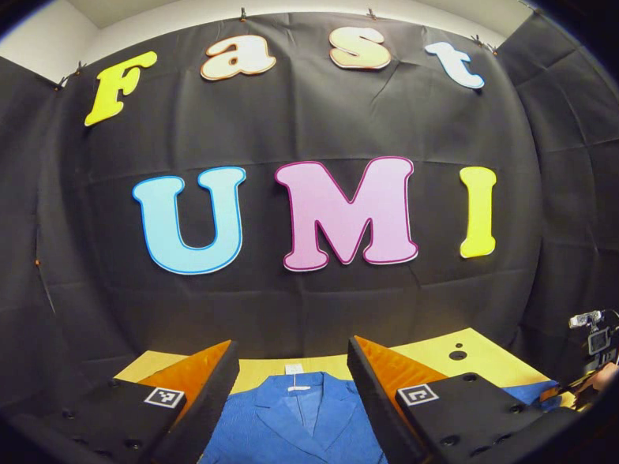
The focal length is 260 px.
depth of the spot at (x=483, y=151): 62.1 cm
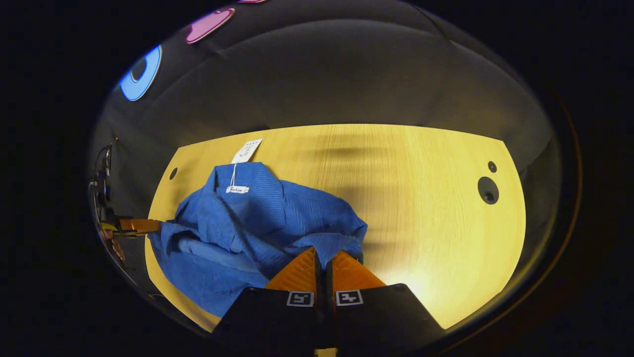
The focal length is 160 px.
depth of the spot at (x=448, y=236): 13.9 cm
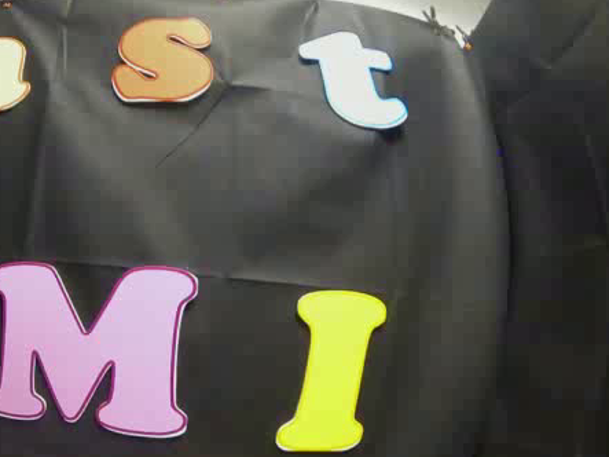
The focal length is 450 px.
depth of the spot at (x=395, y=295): 74.3 cm
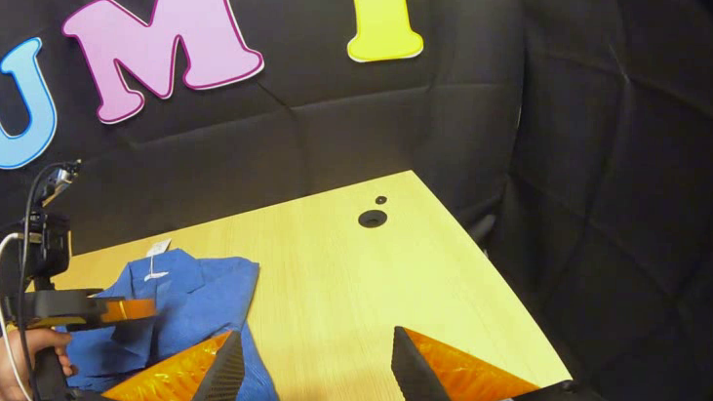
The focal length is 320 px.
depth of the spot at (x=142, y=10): 33.7 cm
